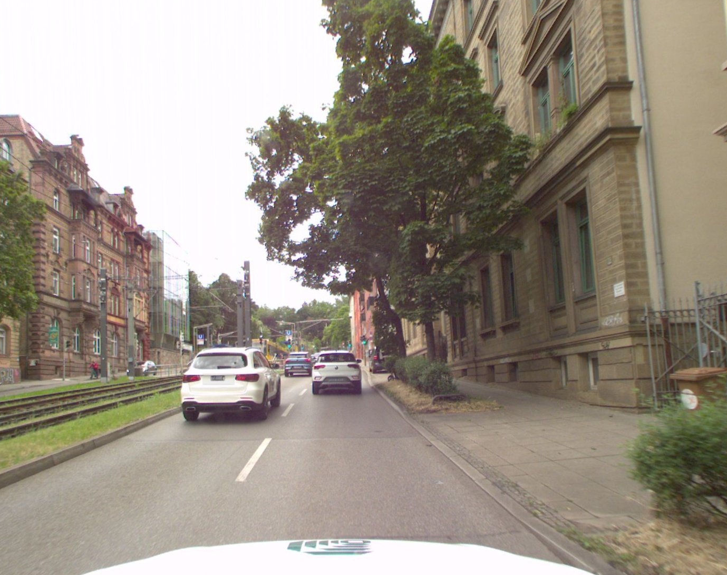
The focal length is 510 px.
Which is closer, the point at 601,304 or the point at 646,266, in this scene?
the point at 646,266

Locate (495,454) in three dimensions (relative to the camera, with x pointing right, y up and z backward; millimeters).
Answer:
(1762, -2255, -6887)

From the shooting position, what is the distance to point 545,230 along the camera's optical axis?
1356cm

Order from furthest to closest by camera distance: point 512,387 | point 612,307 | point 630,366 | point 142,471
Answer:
point 512,387, point 612,307, point 630,366, point 142,471

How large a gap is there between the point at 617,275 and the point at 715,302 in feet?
7.34

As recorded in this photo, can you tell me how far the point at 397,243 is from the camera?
12.2 m

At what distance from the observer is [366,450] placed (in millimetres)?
7694

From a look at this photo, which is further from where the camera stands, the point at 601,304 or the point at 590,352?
the point at 590,352

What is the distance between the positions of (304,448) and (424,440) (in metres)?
2.06

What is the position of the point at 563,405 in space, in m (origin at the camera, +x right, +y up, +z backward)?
(4.23, -2.53, -11.09)

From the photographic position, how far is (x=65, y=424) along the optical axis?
9462 millimetres

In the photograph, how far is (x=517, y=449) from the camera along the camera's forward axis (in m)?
7.13

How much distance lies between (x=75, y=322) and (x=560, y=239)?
43.5m

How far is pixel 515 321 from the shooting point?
49.6 ft

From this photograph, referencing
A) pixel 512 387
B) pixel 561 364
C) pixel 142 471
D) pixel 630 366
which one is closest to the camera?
pixel 142 471

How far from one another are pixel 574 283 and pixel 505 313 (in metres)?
4.52

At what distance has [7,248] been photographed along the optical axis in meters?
26.1

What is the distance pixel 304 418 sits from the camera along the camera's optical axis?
11.4 m

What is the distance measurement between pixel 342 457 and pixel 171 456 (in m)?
2.57

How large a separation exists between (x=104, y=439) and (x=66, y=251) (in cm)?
4281

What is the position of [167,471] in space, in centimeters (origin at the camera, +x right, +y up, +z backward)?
(-260, -239, -633)

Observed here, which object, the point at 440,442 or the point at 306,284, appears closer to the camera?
the point at 440,442

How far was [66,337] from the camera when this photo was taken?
42753 millimetres
